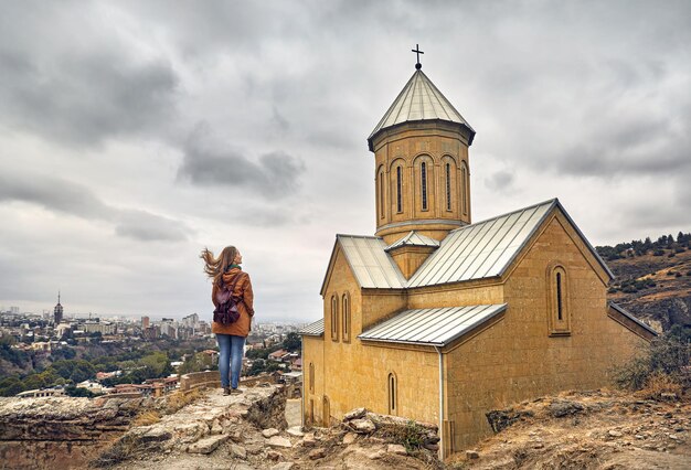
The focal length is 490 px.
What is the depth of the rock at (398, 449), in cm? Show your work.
Edges: (387, 447), (407, 451)
Real size ≈ 25.6 cm
Apparent size = sqrt((407 - 387)^2 + (451 - 447)^2) = 20 px
Distance from the camera = focal length * real size / apparent size = 490 * 25.6 / 20 = 627.2 cm
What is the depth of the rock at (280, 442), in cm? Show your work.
Edges: (265, 440), (292, 444)
Real size ≈ 35.7 cm
Apparent size = sqrt((292 - 265)^2 + (444 - 440)^2) = 27 px
Distance from the camera = focal length * real size / apparent size = 490 * 35.7 / 27 = 647.9 cm
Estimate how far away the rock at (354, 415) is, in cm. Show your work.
Edges: (343, 417), (367, 411)
Real size ≈ 32.6 cm
Apparent size = sqrt((367 - 343)^2 + (417 - 411)^2) = 25 px
Distance from the camera = focal length * real size / apparent size = 490 * 32.6 / 25 = 639.0 cm
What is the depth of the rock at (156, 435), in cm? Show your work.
Edges: (140, 436), (172, 435)
Real size ≈ 38.8 cm
Apparent size = sqrt((172 - 140)^2 + (436 - 435)^2) = 32 px
Distance from the camera = focal length * real size / apparent size = 490 * 38.8 / 32 = 594.1 cm
